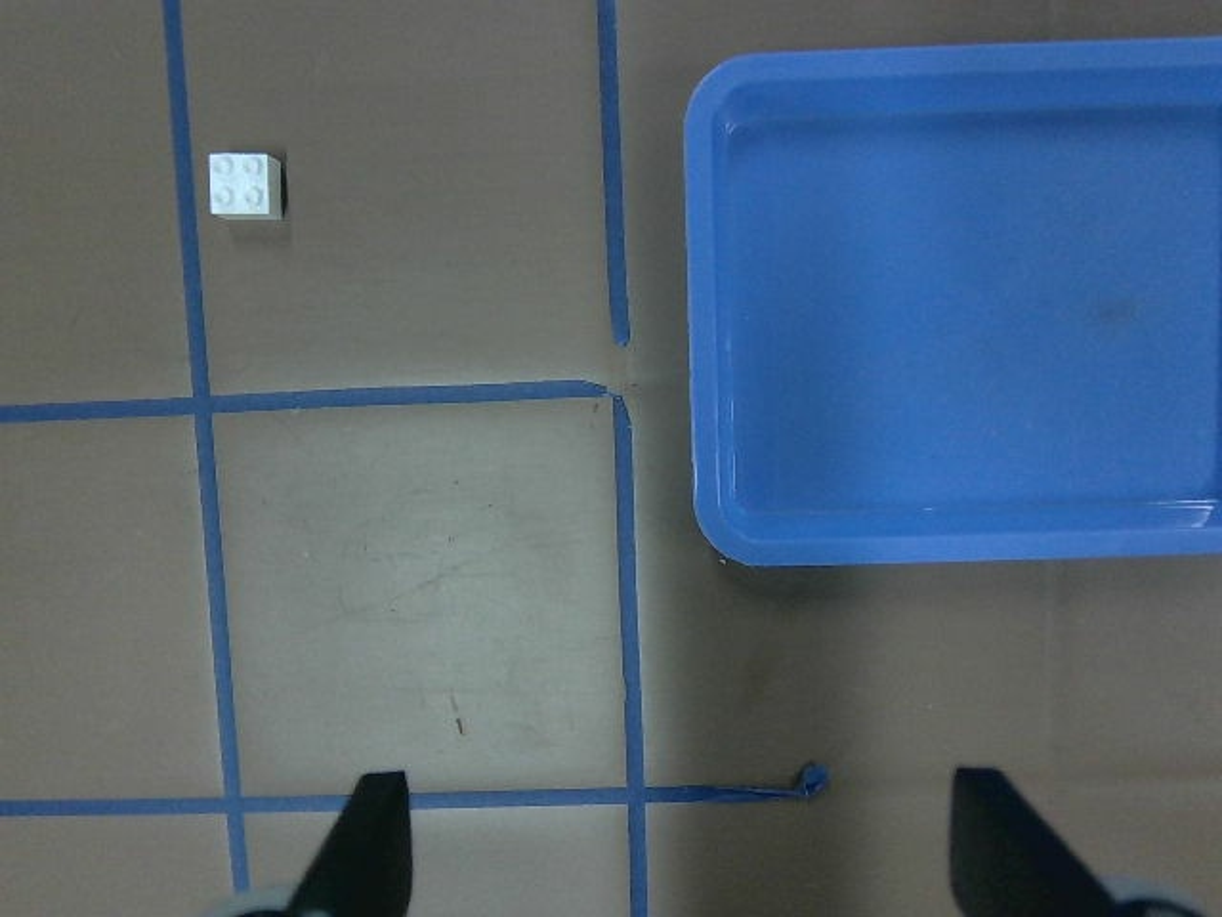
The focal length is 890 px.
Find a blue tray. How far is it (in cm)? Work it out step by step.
Location: (957, 253)
Opposite edges: (951, 49), (967, 558)
Apparent size = √((967 − 951)² + (558 − 49)²) = 509 px
Real size ≈ 26.0 cm
Distance = focal length × real size / apparent size = 890 × 26.0 / 509 = 45.5 cm
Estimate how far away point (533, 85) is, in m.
0.487
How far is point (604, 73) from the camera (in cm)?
48.5
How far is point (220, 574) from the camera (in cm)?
51.8
